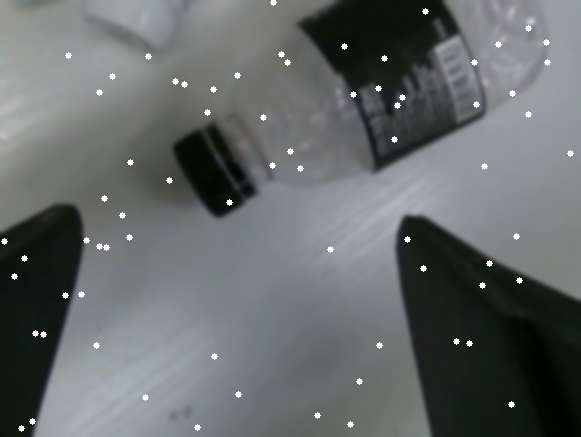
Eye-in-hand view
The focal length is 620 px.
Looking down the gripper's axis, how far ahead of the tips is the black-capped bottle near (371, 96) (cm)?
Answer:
5.8
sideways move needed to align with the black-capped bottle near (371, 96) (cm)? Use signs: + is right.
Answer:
4.1
